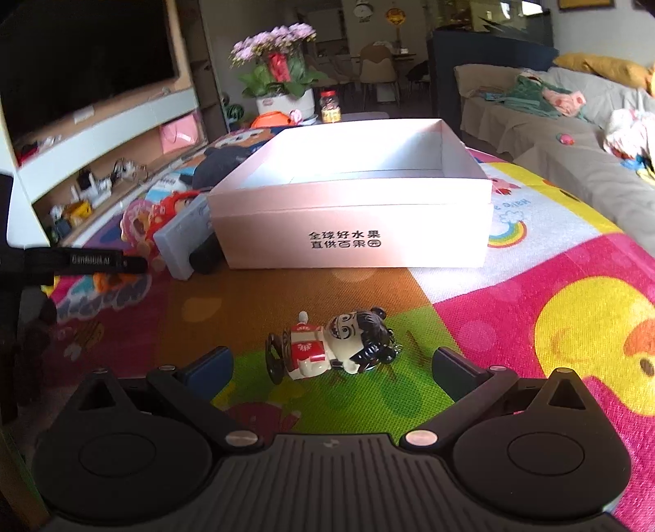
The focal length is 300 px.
Looking at the point at 175,259 and the point at 484,143, the camera sits closer to the point at 175,259.
The distance from the camera to the point at 538,78 is 124.6 centimeters.
The distance between the lens and the point at 579,365 is 12.8 centimeters.
The camera sees the point at 399,395 at a depth of 14.2 centimeters.
From the lens, the point at 536,306 is about 16.8 centimeters away.
The distance between the camera and the point at 385,289 comes out to 20.5 centimeters.
